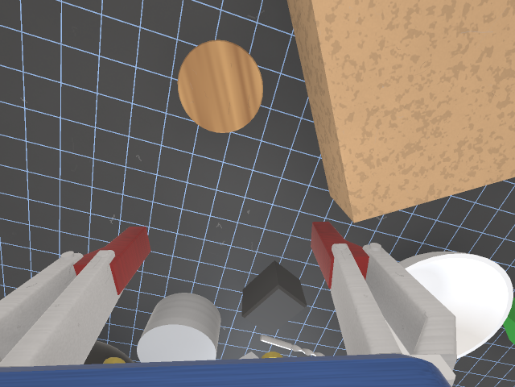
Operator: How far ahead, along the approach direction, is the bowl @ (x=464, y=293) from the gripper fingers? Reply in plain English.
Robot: Approximately 0.9 cm.
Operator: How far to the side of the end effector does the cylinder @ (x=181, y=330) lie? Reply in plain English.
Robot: Close to 3.1 cm to the left.
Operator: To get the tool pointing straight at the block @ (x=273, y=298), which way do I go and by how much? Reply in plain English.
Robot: Correction is 2.4 cm to the right and 3.6 cm down.
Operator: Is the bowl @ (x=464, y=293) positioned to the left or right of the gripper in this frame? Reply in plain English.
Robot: Easy: right.
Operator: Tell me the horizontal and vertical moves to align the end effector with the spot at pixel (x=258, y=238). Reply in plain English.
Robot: 1.6 cm to the right and 1.1 cm down to line up with the spot at pixel (x=258, y=238).
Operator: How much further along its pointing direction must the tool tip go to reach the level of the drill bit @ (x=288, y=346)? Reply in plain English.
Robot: Still 1.4 cm.
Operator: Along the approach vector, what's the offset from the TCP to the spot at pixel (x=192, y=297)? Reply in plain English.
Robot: Roughly 1.3 cm.
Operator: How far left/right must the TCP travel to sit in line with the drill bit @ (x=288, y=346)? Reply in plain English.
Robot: Estimate: 4.0 cm to the right.
